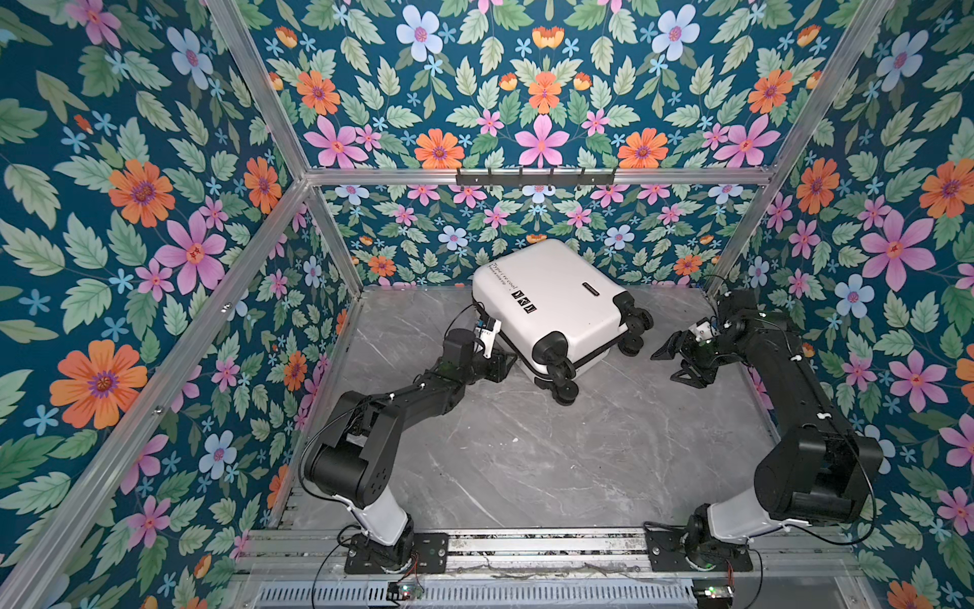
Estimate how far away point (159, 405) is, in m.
0.553
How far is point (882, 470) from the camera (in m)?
0.694
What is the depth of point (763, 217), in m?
1.017
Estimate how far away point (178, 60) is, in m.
0.617
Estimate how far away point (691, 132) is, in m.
0.880
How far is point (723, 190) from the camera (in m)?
0.996
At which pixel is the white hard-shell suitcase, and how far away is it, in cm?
(550, 304), 90.1 cm
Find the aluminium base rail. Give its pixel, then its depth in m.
(272, 552), 0.765 m
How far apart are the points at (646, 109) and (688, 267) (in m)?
0.552
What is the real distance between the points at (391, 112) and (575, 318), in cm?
63.1
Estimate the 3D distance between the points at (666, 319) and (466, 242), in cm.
65.7
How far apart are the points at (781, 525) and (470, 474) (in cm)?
59.4
